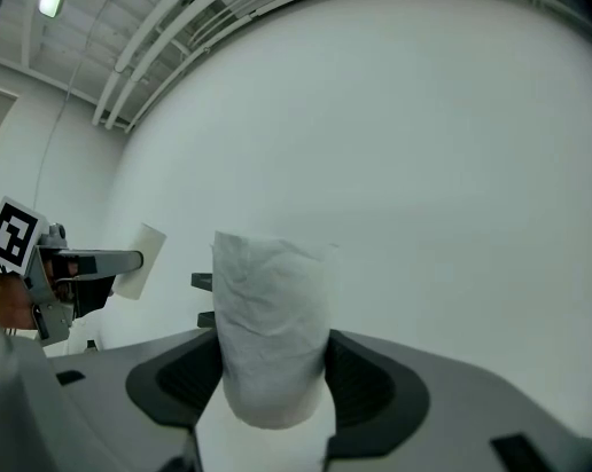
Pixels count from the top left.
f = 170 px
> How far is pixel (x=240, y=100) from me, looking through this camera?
47.0 cm.
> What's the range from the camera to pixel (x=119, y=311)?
58.5 cm.
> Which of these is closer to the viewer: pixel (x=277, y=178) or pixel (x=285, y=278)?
Pixel (x=285, y=278).
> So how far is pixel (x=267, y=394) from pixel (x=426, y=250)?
24.6 cm.
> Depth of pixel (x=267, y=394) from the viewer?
8.0 cm.
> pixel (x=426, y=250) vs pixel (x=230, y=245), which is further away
Pixel (x=426, y=250).
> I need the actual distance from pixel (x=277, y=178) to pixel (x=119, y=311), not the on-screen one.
104.1 cm.
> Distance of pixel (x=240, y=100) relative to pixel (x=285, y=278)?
63.4 cm.
